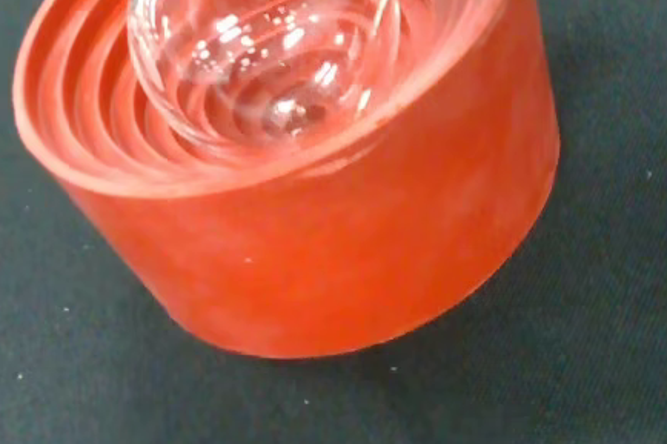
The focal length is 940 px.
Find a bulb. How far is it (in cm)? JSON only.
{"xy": [262, 28], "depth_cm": 16.0}
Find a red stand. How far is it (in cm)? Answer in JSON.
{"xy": [358, 245], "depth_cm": 15.2}
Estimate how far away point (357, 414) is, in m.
0.17
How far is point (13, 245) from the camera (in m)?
0.23
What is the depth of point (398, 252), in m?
0.16
